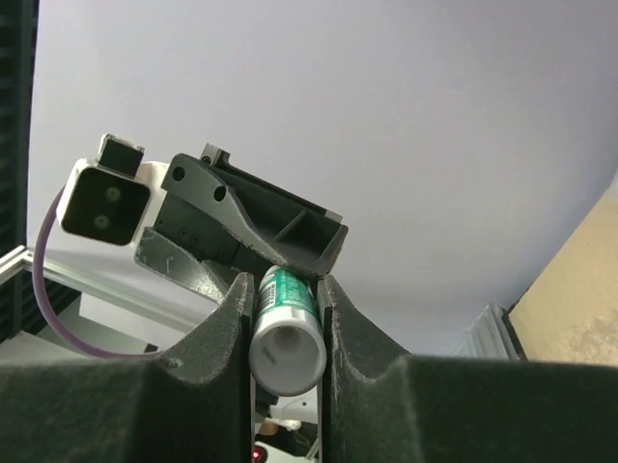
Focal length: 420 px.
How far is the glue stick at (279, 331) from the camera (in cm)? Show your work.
True size ≈ 1.7 cm
Edge pixels: (254, 327), (322, 338)
Apparent size = sqrt((322 - 254)^2 + (338 - 327)^2) = 69 px
Depth = focal length * true size / apparent size = 420 * 1.7 / 69 = 10.3 cm
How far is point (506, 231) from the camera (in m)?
0.696
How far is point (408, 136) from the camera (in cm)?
65.2
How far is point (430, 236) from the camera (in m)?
0.726
